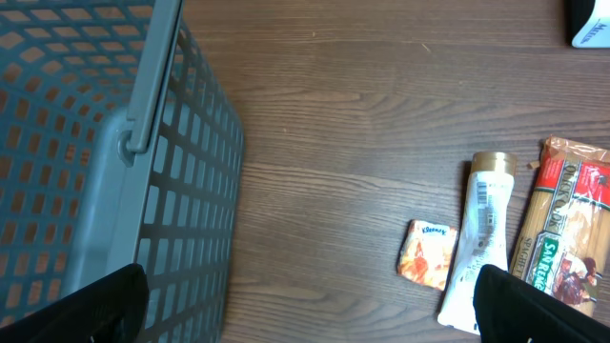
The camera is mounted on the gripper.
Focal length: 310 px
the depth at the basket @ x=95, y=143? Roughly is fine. 46 centimeters.
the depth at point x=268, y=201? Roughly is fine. 44 centimeters.
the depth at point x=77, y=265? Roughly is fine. 43 centimeters.
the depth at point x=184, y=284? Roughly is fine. 27 centimeters.
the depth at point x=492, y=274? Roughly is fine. 8 centimeters.
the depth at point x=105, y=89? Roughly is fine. 43 centimeters.
